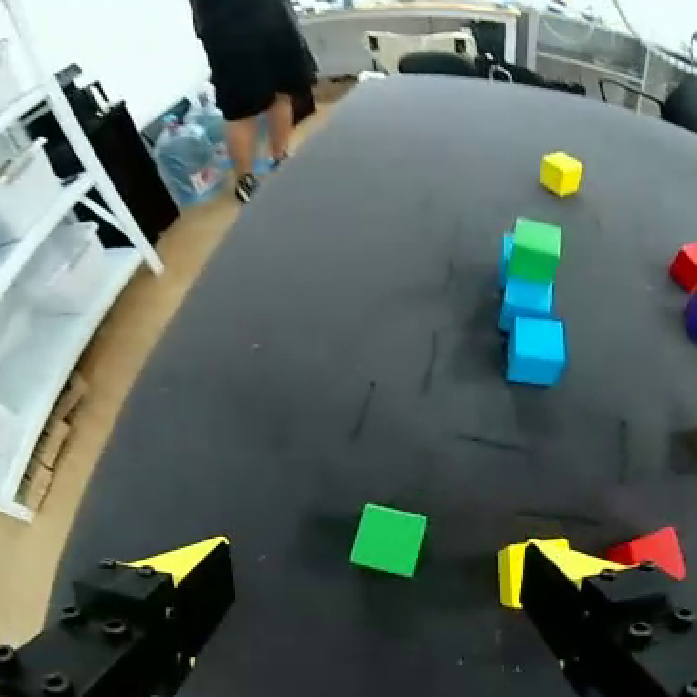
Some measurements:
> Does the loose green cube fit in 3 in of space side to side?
Yep
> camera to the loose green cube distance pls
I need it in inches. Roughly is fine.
7 in
